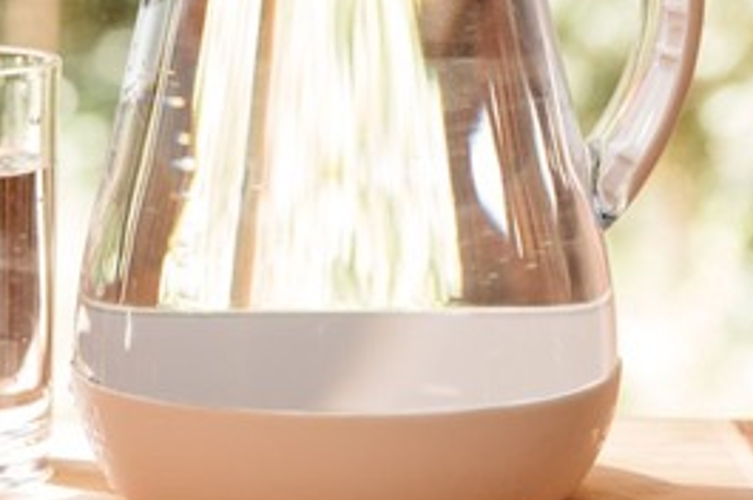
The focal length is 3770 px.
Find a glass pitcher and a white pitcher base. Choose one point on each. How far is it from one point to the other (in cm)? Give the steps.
Glass pitcher: at (365, 38), depth: about 94.4 cm
White pitcher base: at (348, 467), depth: about 92.1 cm
Gap in the image plane: about 10.4 cm
Depth gap = 94.4 - 92.1 = 2.3 cm
Distance = sqrt(gap in the image plane^2 + depth gap^2) = sqrt(10.4^2 + 2.3^2) = 10.7 cm
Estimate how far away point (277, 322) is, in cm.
93.3
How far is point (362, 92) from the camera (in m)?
0.940
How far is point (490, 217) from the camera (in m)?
0.943
